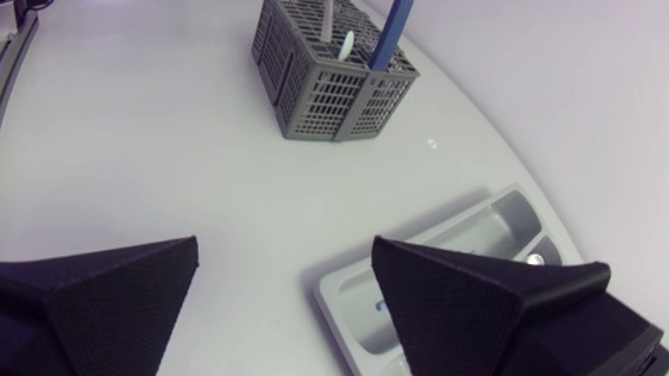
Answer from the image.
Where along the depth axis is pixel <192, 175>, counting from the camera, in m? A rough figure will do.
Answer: It's about 0.30 m away.
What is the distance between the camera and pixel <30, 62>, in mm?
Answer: Looks like 280 mm.
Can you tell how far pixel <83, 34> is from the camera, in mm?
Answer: 354 mm or so.
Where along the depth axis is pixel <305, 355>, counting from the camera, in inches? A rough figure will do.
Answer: Looks like 10 in.
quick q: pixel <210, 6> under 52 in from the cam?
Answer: Yes
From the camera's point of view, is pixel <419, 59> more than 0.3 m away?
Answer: Yes
